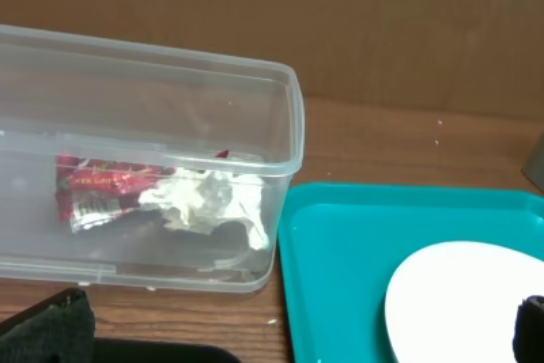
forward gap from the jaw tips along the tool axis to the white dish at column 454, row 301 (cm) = 17.1
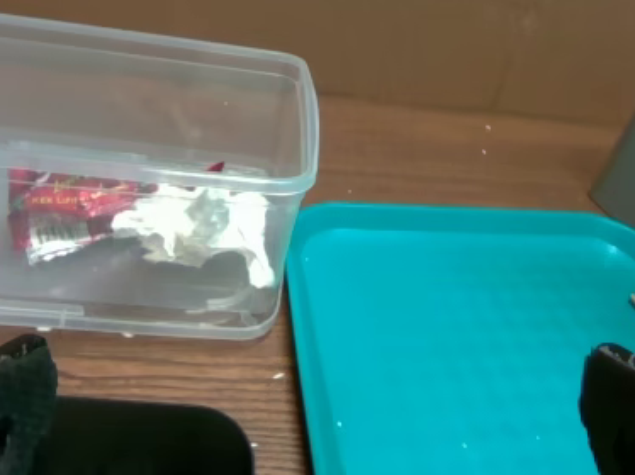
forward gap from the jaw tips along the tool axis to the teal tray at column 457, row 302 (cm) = 21.7
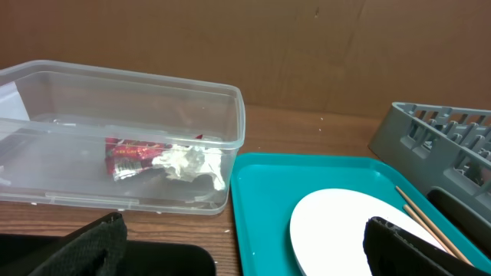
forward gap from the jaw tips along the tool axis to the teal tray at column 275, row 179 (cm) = 24.7
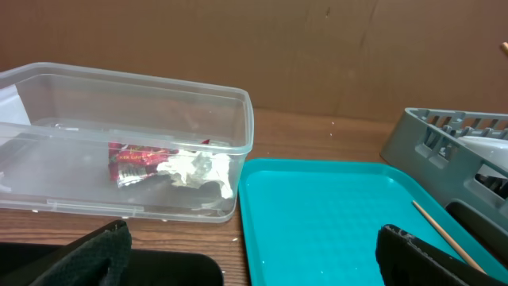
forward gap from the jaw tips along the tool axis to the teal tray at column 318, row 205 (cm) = 21.7
